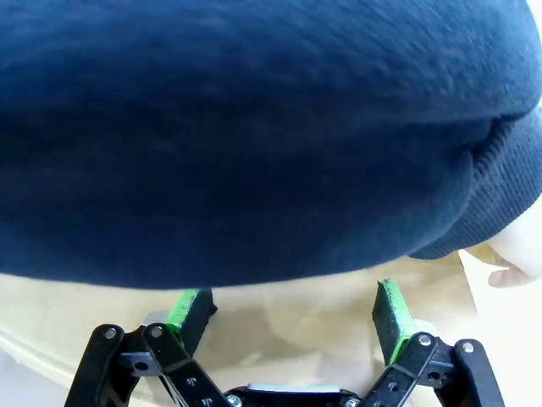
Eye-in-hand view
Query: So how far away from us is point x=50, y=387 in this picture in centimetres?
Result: 17.8
